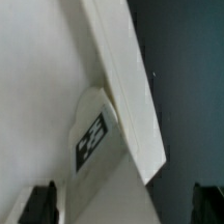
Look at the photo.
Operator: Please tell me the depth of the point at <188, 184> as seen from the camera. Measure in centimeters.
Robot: 19.3 centimeters.
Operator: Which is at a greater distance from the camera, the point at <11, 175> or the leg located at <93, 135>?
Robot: The point at <11, 175>.
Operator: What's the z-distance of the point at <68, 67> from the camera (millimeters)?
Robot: 142 millimeters.
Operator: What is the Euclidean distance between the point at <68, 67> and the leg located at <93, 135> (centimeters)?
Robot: 6.5 centimeters.
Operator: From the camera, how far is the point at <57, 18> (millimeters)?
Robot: 135 millimeters.
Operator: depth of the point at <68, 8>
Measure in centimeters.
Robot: 13.5 centimeters.
